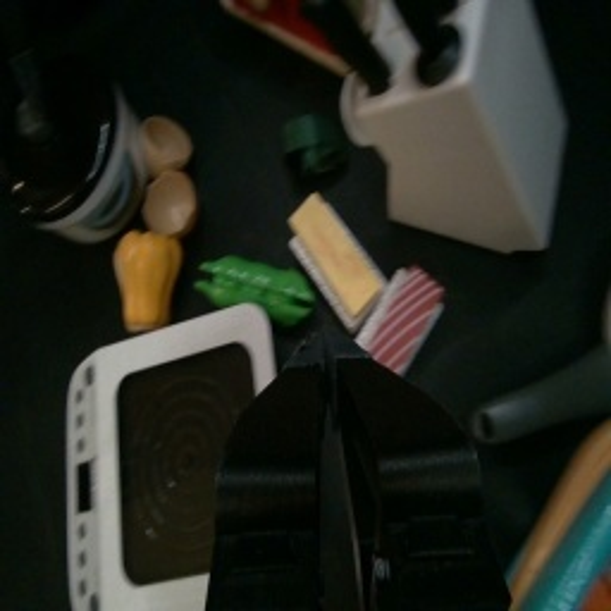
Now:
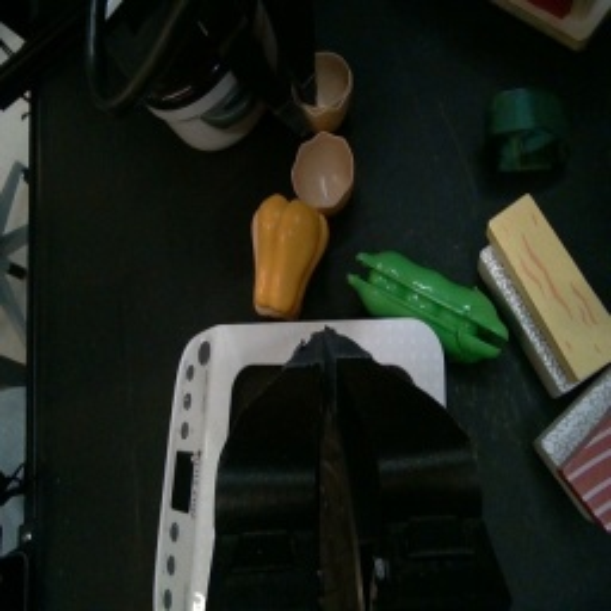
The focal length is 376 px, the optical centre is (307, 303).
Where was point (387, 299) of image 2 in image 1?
[227, 293]
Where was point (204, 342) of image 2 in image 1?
[88, 367]
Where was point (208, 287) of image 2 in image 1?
[88, 320]
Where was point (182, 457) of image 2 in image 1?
[81, 468]
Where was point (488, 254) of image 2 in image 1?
[294, 242]
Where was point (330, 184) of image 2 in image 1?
[178, 213]
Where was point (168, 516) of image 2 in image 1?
[75, 519]
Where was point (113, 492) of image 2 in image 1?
[21, 524]
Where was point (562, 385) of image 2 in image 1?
[349, 323]
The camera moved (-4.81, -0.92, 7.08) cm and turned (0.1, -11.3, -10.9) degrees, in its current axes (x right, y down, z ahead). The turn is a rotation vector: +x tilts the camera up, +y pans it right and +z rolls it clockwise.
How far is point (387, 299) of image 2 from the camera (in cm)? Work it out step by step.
In image 1: (227, 293)
Lens distortion: small
Without the rotation = (227, 293) rotated by (-0.1, 11.3, 10.9) degrees = (305, 286)
Parallax in x = 305 - 387 = -82 px
Pixels from centre = 305 - 307 = -2 px
Depth = (focal length * move right - pixels from centre * move ahead) / parallax = (376 * (-4.81) - (-2) * 7.08) / (-82) = (-1808.56 - (-14.16)) / (-82) = -1794.4 / (-82) = 21.9 cm
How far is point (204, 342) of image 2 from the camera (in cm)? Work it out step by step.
In image 1: (88, 367)
Lens distortion: small, but non-square pixels can throw off triangulation
Depth by eye: about 25.7 cm
